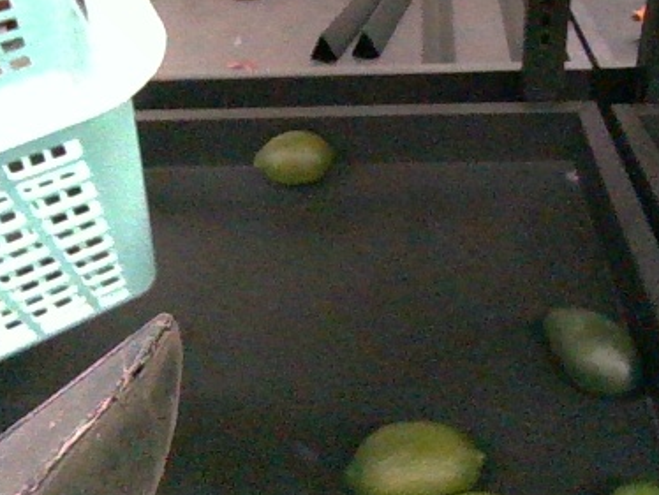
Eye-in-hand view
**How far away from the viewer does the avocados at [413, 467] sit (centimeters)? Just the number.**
50

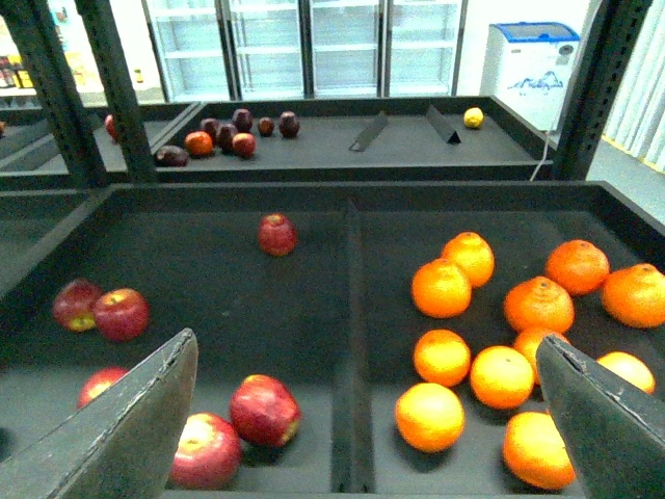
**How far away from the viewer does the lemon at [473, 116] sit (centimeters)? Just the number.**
153

